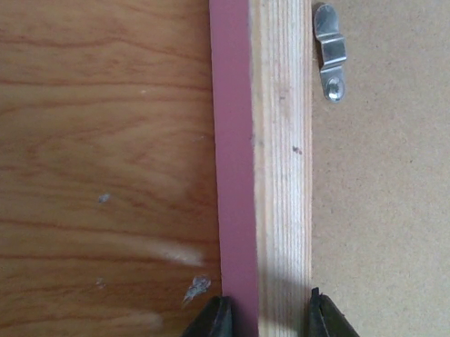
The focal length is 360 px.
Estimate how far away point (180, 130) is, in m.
0.08
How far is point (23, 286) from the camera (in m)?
0.07
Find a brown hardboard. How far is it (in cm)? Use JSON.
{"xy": [435, 154], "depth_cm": 13.4}
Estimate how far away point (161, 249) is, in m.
0.09
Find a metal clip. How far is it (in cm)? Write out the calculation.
Location: (325, 23)
Opposite edges: (325, 3), (338, 100)
Span in the image = sqrt((338 - 325)^2 + (100 - 3)^2) = 98 px
True span ≈ 2.6 cm
Depth = focal length * true span / span in the image = 360 * 2.6 / 98 = 9.6 cm
